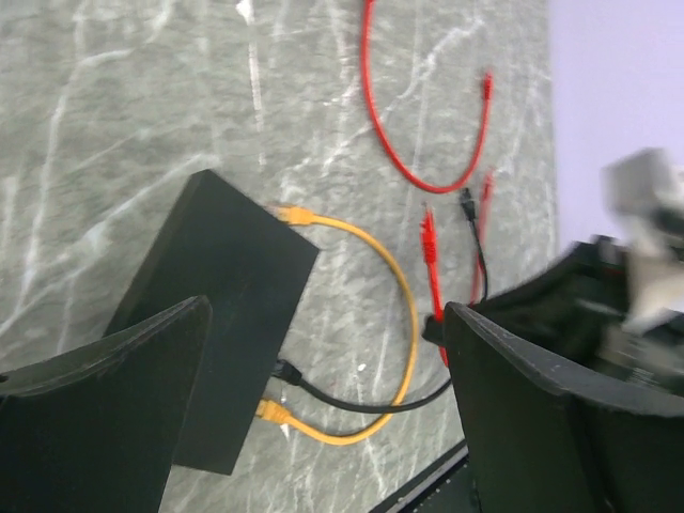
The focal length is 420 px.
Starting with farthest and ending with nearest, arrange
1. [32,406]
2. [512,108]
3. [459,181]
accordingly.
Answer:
[512,108] > [459,181] > [32,406]

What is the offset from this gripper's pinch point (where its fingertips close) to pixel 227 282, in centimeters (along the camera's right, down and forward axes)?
(-6.2, -0.4, 10.3)

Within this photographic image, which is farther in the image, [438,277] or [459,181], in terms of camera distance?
[459,181]

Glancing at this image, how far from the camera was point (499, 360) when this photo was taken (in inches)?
3.79

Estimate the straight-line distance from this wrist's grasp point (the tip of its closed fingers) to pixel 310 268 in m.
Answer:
0.150

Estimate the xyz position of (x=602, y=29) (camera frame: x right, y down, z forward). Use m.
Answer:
(0.426, -0.375, 0.674)

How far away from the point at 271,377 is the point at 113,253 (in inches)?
5.45

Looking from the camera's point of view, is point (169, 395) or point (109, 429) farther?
point (169, 395)

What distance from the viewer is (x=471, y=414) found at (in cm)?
11.6

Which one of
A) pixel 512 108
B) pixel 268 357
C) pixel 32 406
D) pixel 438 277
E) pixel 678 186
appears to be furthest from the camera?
pixel 512 108

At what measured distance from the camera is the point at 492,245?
0.545 meters

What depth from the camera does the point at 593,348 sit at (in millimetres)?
224

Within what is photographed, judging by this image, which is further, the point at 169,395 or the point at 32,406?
the point at 169,395

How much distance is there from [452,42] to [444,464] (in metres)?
0.483

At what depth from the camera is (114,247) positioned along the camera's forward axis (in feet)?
0.761

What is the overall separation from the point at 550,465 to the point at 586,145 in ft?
2.548

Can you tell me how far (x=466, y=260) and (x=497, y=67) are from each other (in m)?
0.275

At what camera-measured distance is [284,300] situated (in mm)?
283

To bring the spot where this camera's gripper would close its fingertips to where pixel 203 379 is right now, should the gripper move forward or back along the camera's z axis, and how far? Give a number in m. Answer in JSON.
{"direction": "forward", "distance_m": 0.093}

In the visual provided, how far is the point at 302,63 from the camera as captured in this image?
32.7 centimetres

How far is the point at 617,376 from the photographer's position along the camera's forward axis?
0.222m

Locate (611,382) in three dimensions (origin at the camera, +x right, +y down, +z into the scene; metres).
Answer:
(0.052, 0.024, 0.080)

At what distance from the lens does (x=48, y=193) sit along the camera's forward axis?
8.29 inches

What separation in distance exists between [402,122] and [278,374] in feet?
0.883

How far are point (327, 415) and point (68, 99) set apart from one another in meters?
0.279

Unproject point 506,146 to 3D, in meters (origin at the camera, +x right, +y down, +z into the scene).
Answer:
(0.230, -0.156, 0.578)

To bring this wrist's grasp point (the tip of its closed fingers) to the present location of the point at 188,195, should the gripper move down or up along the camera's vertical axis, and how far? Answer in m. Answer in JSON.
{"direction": "up", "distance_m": 0.055}
